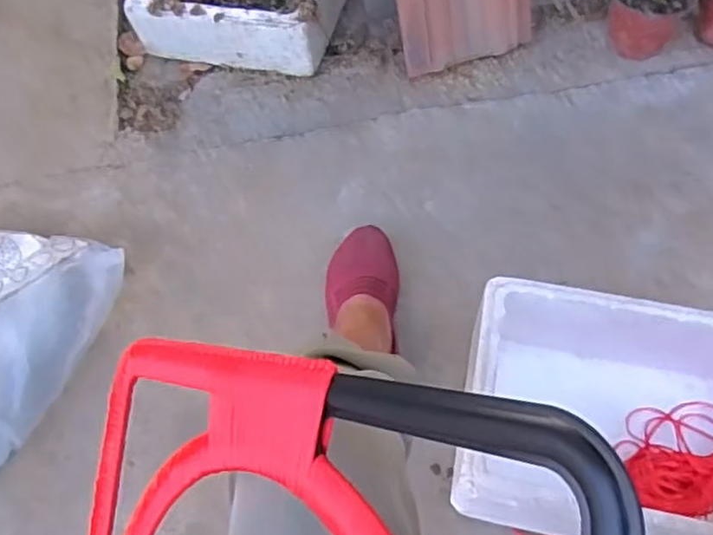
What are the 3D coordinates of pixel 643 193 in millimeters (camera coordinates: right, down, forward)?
(395, -102, 925)

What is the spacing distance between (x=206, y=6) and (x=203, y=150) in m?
0.22

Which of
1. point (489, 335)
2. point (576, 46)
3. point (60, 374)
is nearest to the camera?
point (489, 335)

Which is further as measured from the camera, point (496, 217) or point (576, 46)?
point (576, 46)

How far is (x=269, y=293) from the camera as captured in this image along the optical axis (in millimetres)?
867

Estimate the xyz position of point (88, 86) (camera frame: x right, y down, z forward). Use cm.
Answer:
(-42.8, -29.0, 106.5)

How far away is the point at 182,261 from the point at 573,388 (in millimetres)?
515

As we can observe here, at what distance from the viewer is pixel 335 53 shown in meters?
1.08

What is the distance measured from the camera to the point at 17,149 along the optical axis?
3.328ft

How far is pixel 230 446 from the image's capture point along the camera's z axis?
299 millimetres

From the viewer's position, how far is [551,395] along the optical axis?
0.77m

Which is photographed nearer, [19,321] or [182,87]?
[19,321]

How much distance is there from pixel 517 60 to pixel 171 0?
548 millimetres

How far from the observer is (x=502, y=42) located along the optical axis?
3.380 ft

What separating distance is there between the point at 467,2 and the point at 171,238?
555mm

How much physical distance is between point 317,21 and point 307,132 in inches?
6.69

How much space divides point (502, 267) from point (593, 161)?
218 millimetres

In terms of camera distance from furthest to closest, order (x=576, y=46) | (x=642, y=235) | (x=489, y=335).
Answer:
(x=576, y=46) → (x=642, y=235) → (x=489, y=335)

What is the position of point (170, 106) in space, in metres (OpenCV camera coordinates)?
(-0.298, -0.259, 1.068)

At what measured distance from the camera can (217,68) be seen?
1.08 meters

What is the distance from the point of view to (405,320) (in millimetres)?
844

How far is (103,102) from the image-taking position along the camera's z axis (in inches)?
41.40

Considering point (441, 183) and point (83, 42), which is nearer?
point (441, 183)
